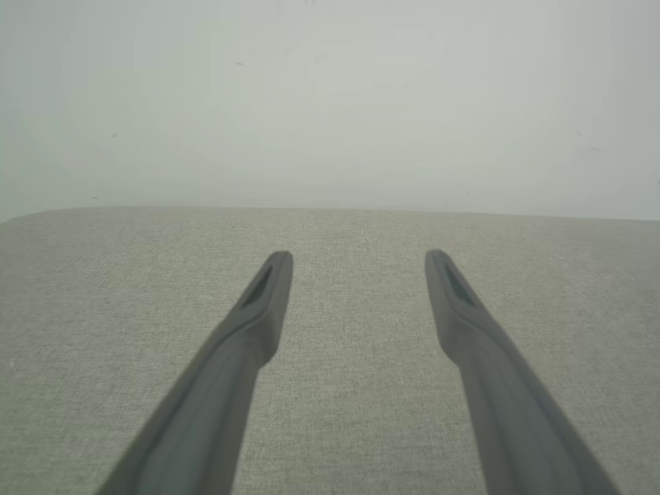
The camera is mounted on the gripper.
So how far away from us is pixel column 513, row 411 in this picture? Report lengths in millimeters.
58 mm

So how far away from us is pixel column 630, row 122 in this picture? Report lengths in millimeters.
553 mm

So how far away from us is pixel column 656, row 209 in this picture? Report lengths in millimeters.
649 mm

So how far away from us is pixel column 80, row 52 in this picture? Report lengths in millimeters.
512 mm

